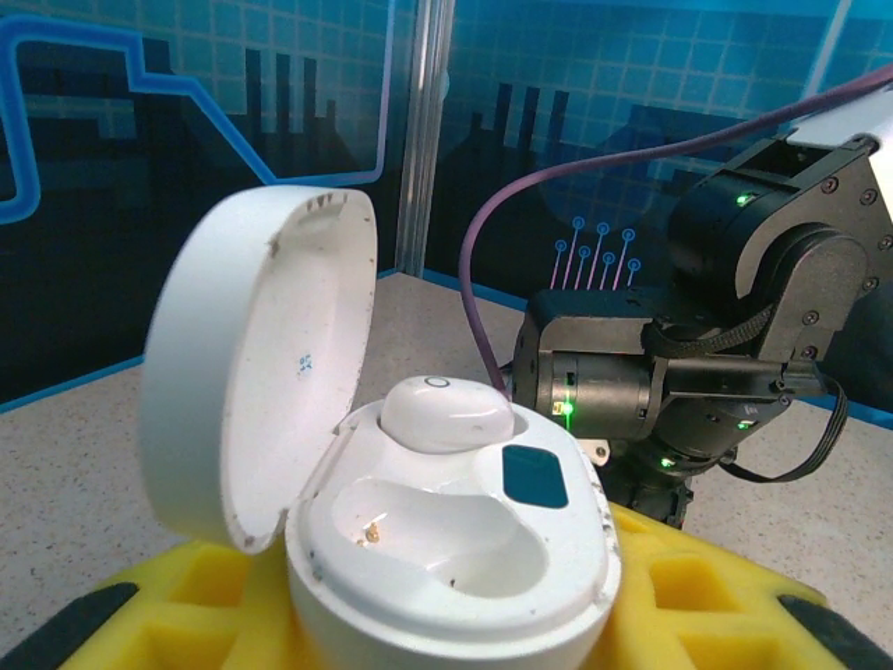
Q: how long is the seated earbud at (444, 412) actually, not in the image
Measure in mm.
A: 20 millimetres
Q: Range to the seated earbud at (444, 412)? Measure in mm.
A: 77 millimetres
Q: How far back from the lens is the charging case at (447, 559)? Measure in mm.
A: 59 millimetres
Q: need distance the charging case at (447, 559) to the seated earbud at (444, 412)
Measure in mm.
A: 23 millimetres
